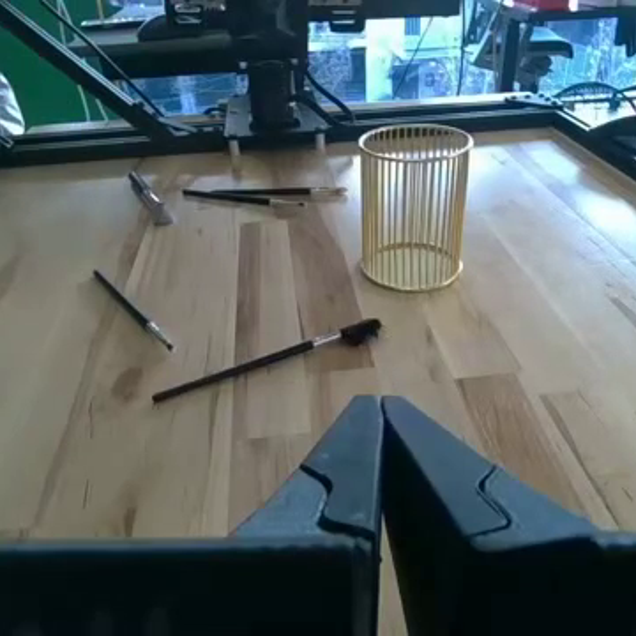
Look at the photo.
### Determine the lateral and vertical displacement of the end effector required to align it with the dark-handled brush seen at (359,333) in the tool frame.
Right 0.8 cm and down 8.3 cm

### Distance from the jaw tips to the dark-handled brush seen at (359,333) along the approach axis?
Around 25.2 cm

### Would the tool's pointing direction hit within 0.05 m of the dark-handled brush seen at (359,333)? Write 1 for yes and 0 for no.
0

